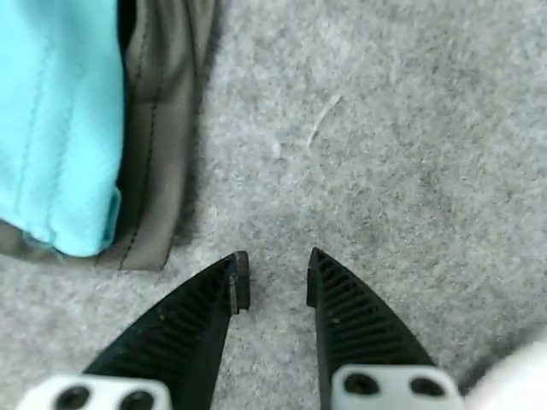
**Question:** Camera-to-pixel x=370, y=171 range?
**Answer:** 13.7 cm

**Question:** Camera-to-pixel x=38, y=325 range?
**Answer:** 12.7 cm

**Question:** Camera-to-pixel x=367, y=87 range?
**Answer:** 13.4 cm

**Question:** Camera-to-pixel x=175, y=145 range?
**Answer:** 11.3 cm

**Question:** Camera-to-pixel x=507, y=121 range?
**Answer:** 14.2 cm

**Question:** Camera-to-pixel x=440, y=40 range?
**Answer:** 13.5 cm

**Question:** What's the range from the camera to pixel x=476, y=337?
**Answer:** 15.2 cm

**Question:** Estimate the true distance between pixel x=38, y=325 and pixel x=367, y=87.
**Answer:** 13.5 cm

